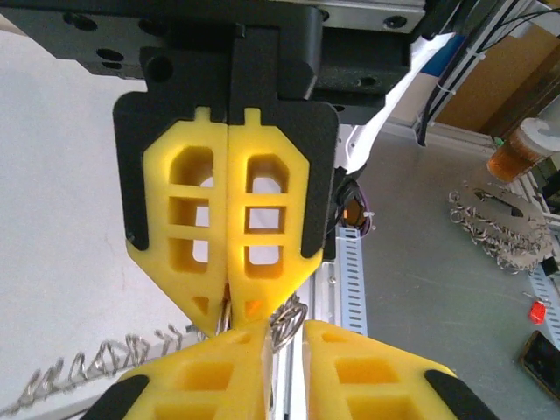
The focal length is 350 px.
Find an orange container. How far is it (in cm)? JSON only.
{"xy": [535, 139], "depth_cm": 67.5}
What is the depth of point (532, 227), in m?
0.65
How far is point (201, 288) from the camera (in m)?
0.10
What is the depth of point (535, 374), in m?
0.52
